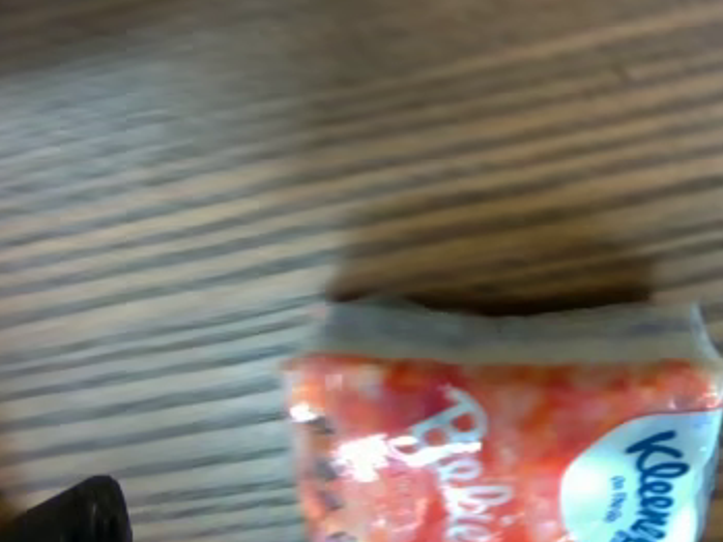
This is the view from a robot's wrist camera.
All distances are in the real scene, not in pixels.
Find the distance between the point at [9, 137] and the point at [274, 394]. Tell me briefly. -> Roughly 71 mm in a straight line.
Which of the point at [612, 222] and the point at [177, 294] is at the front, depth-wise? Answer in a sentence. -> It looks like the point at [612, 222] is nearer.
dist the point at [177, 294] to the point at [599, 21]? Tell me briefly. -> Best guess: 96 mm.
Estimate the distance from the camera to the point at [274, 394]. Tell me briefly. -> 149 mm from the camera.
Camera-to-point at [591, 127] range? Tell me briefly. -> Roughly 113 mm from the viewpoint.
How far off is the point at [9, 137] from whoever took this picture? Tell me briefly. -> Looks like 134 mm.
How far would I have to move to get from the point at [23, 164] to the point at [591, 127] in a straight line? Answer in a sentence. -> I get 106 mm.
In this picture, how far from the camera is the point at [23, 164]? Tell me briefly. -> 136 mm.
